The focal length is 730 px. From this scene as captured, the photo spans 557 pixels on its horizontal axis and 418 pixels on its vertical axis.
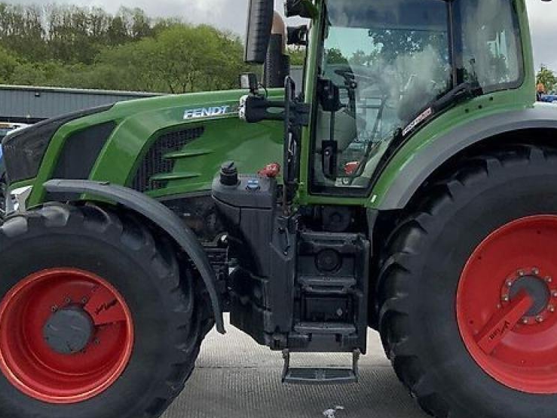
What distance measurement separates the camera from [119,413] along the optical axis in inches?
131

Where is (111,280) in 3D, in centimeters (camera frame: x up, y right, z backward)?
(-31, -73, -333)

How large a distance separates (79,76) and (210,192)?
3650 cm

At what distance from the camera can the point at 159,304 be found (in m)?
3.31

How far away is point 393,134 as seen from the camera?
3533 millimetres

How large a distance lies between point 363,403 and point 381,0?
213cm

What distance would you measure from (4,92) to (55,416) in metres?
25.4

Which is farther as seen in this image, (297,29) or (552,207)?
(297,29)

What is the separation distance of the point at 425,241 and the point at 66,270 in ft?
5.23

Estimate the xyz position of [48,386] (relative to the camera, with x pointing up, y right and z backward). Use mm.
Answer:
(-810, -1042, -3490)

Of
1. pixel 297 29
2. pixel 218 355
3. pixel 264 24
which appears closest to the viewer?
pixel 264 24

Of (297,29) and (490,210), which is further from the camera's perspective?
(297,29)

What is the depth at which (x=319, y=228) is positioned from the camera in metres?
3.69

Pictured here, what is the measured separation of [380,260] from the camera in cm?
350

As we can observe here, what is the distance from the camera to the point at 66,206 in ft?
11.3

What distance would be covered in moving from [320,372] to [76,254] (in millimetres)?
1222

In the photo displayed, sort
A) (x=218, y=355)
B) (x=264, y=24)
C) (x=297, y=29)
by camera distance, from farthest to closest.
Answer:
1. (x=218, y=355)
2. (x=297, y=29)
3. (x=264, y=24)

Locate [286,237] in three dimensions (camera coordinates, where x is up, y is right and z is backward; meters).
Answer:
(-0.13, 0.04, -3.46)

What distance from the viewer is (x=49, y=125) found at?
13.3 feet

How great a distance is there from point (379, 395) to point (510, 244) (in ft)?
4.09

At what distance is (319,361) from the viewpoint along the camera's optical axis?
178 inches

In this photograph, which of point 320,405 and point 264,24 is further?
point 320,405

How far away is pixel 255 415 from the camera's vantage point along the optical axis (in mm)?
3835
